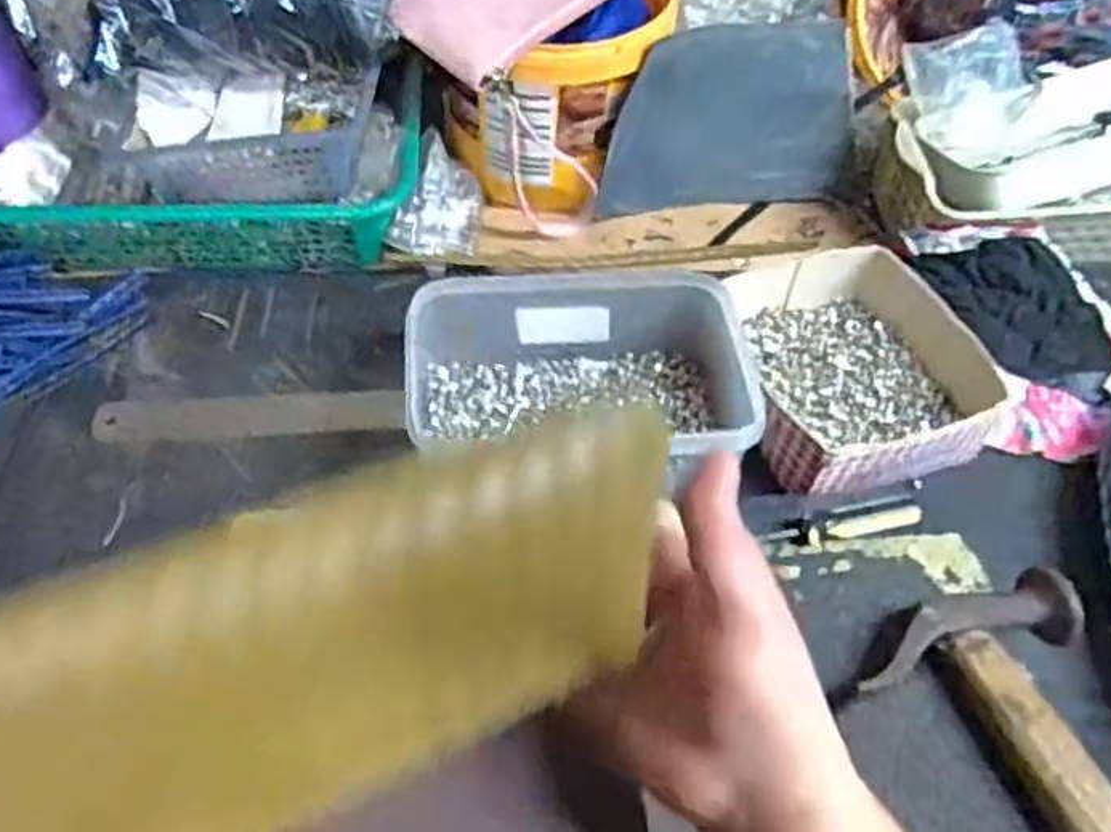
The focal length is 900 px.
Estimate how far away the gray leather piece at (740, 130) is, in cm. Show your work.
Edge pixels: (612, 132), (854, 130)
Physical size: about 19.0 cm
Size in pixels = sqrt((854 - 612)^2 + (132 - 130)^2) = 242 px
Distance = focal length * physical size / size in pixels = 900 * 19.0 / 242 = 70.7 cm
